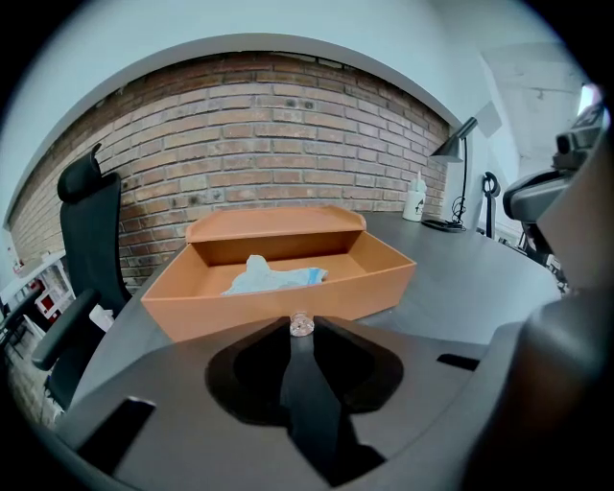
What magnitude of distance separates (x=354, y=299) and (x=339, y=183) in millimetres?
590

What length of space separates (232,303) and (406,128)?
1.037m

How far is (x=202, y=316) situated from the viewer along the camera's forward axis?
0.106 meters

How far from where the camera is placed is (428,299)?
0.158 metres

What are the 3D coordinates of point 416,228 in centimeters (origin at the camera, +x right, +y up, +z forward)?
(41.0, 6.5, 46.4)

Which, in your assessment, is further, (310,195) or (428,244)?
(310,195)

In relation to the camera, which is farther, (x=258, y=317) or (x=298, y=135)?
(x=298, y=135)

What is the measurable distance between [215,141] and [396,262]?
2.145 feet

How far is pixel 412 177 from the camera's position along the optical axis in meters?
0.704

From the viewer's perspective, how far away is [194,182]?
0.447 m

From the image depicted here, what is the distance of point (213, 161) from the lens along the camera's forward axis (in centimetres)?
44.0

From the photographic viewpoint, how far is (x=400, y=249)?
29.9 cm

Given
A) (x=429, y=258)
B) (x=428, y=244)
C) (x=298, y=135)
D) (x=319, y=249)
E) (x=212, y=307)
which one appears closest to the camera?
(x=212, y=307)

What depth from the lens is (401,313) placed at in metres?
0.144

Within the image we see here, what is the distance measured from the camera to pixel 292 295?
0.386ft

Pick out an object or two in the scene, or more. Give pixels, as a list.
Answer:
- clear knob (301, 324)

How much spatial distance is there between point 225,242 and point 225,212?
0.116 meters

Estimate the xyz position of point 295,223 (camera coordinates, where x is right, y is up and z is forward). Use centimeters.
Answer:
(-1.8, 3.3, 21.3)
